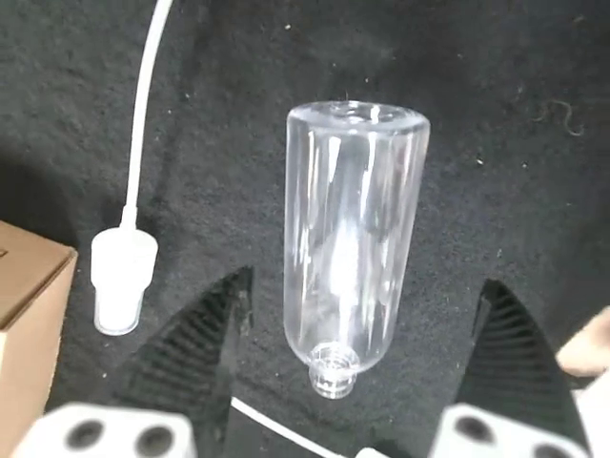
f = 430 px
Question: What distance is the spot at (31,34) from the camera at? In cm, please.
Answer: 14.0

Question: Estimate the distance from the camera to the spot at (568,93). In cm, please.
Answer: 13.4

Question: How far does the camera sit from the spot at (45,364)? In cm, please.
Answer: 19.7

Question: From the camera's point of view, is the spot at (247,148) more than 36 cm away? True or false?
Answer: false

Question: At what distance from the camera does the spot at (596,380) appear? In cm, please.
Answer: 18.3

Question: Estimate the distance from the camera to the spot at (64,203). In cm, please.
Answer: 17.0

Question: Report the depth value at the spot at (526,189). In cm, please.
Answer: 15.0

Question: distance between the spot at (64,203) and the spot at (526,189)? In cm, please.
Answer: 17.2

